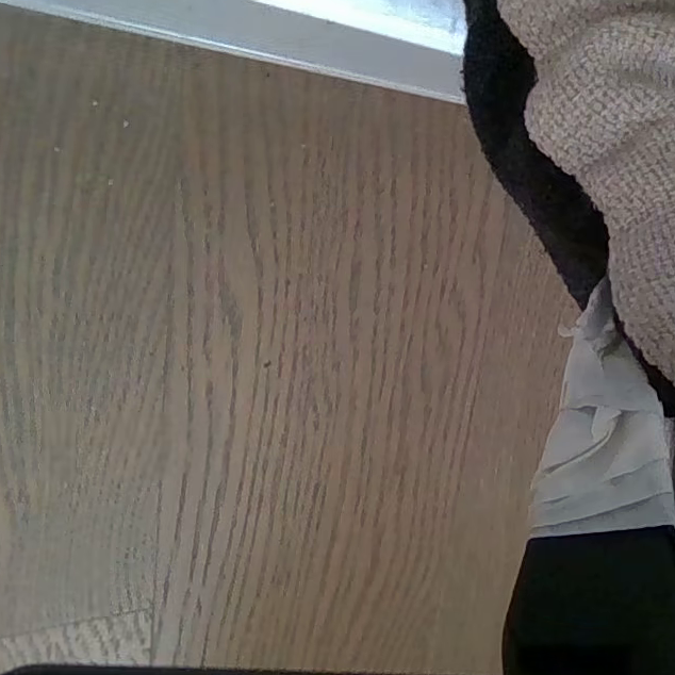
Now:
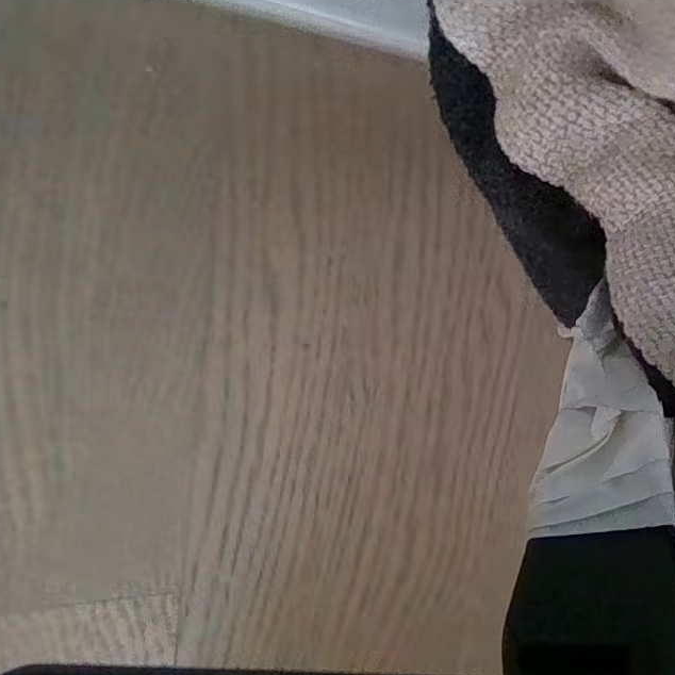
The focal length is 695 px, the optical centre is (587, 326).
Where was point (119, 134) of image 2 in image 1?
[69, 169]
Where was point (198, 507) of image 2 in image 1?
[166, 526]
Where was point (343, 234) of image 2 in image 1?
[299, 256]
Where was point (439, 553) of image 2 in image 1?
[404, 552]
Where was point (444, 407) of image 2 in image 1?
[405, 414]
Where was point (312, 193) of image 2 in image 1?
[267, 217]
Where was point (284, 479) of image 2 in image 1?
[251, 494]
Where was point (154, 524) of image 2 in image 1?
[123, 545]
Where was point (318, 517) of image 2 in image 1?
[286, 527]
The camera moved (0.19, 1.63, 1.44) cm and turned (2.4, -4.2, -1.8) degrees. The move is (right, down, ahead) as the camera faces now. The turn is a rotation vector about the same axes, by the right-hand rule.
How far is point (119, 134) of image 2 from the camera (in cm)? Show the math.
Same point in image 1: (69, 169)
Lens distortion: small
Without the rotation = (69, 169) rotated by (-2.4, 4.2, 1.8) degrees = (153, 192)
Disparity in y = 192 - 134 = 58 px
Pixels from centre = 192 - 326 = -134 px
Depth = (focal length * move down - pixels from centre * move ahead) / disparity = (695 * 1.63 - (-134) * 1.44) / 58 = (1132.85 - (-192.96)) / 58 = 1325.81 / 58 = 22.9 cm
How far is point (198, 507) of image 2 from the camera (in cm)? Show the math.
Same point in image 1: (166, 526)
Lens distortion: small
Without the rotation = (166, 526) rotated by (-2.4, 4.2, 1.8) degrees = (222, 537)
Disparity in y = 537 - 507 = 30 px
Pixels from centre = 537 - 326 = 211 px
Depth = (focal length * move down - pixels from centre * move ahead) / disparity = (695 * 1.63 - 211 * 1.44) / 30 = (1132.85 - 303.84) / 30 = 829.01 / 30 = 27.6 cm
